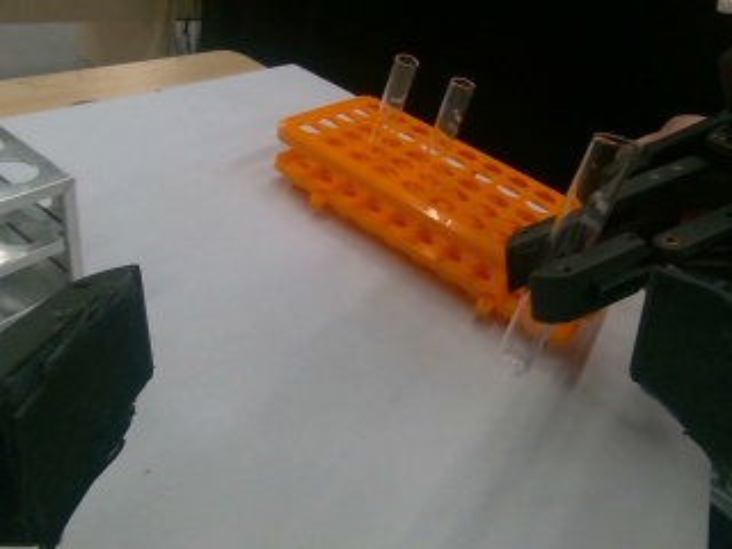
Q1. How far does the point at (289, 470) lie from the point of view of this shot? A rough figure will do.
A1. 21 cm.

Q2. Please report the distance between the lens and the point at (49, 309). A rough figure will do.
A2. Around 7 cm.

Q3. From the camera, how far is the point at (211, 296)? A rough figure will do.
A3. Estimated at 27 cm.

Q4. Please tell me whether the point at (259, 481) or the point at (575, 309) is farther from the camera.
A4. My answer is the point at (259, 481).

